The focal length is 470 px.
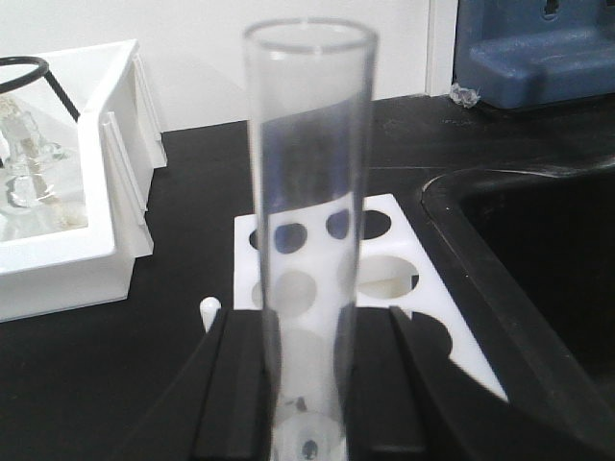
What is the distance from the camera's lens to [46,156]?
34.6 centimetres

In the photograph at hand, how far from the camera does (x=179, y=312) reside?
295mm

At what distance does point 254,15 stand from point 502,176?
0.29 m

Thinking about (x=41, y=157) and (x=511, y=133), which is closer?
(x=41, y=157)

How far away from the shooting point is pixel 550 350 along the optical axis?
24.6cm

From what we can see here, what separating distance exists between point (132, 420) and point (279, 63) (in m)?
0.22

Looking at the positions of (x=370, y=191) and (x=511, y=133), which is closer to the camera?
(x=370, y=191)

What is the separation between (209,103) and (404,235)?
1.299ft

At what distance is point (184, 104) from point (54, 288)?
285 mm

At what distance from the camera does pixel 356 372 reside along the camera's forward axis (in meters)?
0.09

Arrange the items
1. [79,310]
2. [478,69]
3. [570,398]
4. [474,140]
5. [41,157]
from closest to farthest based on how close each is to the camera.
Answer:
1. [570,398]
2. [79,310]
3. [41,157]
4. [474,140]
5. [478,69]

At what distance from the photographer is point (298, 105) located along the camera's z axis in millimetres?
77

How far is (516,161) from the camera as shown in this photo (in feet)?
1.33

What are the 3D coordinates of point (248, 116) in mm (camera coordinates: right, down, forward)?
(-66, -113, 538)

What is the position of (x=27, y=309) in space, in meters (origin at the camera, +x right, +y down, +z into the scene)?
(-0.174, 0.059, 0.299)

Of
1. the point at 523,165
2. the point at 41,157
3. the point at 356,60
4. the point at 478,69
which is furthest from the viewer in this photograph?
the point at 478,69

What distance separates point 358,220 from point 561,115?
0.45 meters

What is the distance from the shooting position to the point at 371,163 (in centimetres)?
42.8

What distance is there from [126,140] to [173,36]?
182 millimetres

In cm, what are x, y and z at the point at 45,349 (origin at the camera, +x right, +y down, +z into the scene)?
(-15.3, 7.9, 28.2)

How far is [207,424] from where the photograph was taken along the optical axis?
73 millimetres

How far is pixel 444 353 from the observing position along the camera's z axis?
0.293ft

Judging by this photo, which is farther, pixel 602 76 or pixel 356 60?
pixel 602 76
